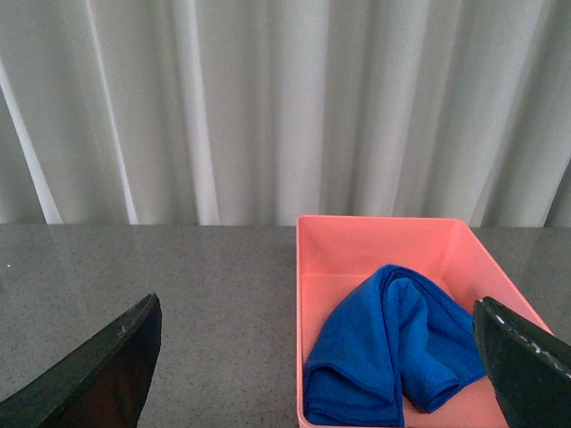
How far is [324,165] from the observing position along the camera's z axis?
2.267 feet

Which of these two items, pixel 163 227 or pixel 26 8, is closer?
pixel 26 8

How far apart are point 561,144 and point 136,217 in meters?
0.786

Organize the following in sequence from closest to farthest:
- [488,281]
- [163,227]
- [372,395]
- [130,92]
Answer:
[372,395] < [488,281] < [130,92] < [163,227]

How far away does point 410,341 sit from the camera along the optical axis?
0.394 meters

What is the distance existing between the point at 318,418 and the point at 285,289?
0.750ft

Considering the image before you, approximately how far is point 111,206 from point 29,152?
174 mm

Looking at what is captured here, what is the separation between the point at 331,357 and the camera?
39.5cm

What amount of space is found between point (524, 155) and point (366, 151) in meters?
0.296

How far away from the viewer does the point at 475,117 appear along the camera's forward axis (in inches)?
25.33

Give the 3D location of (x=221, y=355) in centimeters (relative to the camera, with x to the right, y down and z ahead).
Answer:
(-7.8, 17.5, 45.6)

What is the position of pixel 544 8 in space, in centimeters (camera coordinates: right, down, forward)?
(37.6, -29.8, 55.4)

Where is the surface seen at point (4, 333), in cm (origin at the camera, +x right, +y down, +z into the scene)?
(-37.0, 15.7, 48.0)

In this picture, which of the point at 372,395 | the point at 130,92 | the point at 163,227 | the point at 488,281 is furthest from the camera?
the point at 163,227

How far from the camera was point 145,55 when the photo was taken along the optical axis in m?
0.615

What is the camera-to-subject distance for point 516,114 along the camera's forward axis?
2.125 feet

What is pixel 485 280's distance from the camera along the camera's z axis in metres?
0.473

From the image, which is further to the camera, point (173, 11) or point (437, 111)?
point (437, 111)

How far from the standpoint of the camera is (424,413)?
0.392m

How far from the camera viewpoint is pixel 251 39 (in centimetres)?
60.1

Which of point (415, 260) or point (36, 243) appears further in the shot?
point (36, 243)

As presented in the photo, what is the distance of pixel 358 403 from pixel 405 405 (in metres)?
0.070

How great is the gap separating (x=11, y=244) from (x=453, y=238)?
0.755 meters
